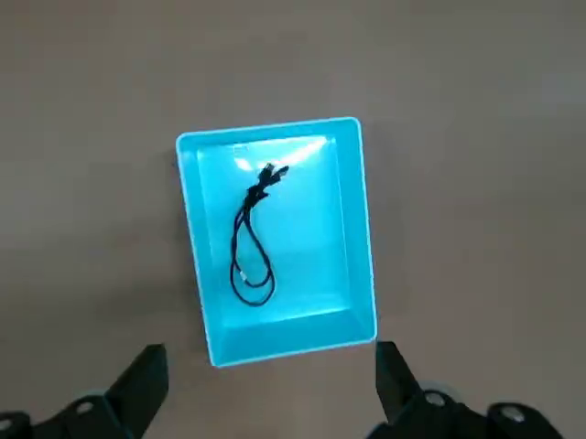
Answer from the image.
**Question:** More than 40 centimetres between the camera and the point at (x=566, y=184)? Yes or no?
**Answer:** yes

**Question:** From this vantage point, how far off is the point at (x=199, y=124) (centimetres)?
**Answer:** 54.1 centimetres

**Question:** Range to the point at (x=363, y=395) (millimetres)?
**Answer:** 637 millimetres

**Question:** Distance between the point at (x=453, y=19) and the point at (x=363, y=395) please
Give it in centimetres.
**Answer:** 65.8 centimetres

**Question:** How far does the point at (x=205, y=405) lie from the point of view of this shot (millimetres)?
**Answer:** 603 millimetres

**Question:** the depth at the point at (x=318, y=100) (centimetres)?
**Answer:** 55.8 centimetres

